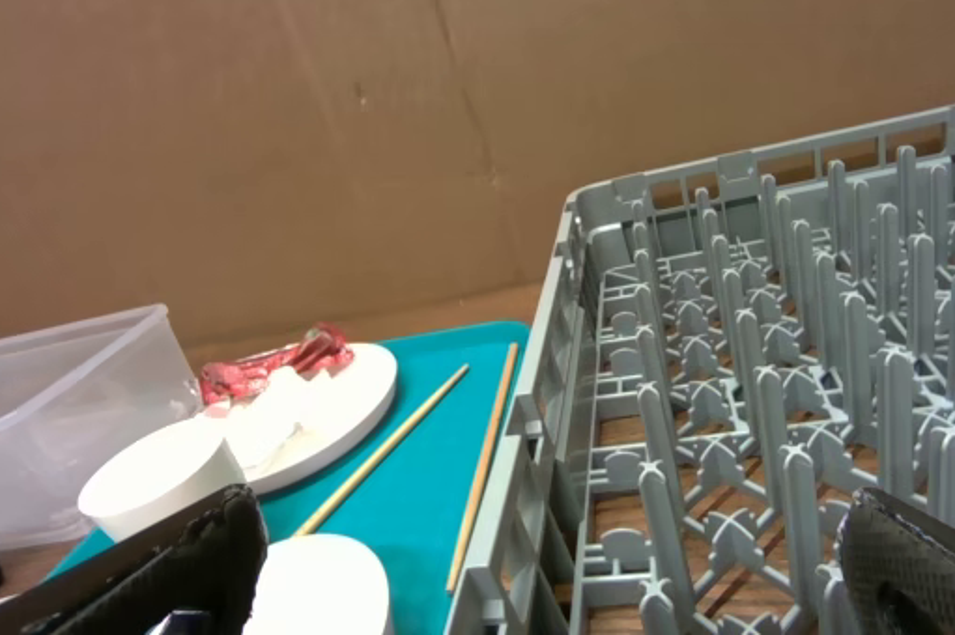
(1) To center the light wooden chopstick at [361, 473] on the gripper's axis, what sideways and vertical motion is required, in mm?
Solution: 131 millimetres to the left / 213 millimetres down
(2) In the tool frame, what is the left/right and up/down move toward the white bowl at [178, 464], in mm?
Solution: 207 millimetres to the left / 152 millimetres down
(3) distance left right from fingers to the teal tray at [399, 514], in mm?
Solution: 96 millimetres to the left
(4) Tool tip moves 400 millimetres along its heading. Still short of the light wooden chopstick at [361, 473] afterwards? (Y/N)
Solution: N
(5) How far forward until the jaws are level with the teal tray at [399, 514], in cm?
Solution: 22 centimetres
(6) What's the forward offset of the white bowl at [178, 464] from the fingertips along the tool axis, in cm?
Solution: 19 centimetres
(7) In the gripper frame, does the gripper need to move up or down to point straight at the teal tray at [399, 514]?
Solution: down
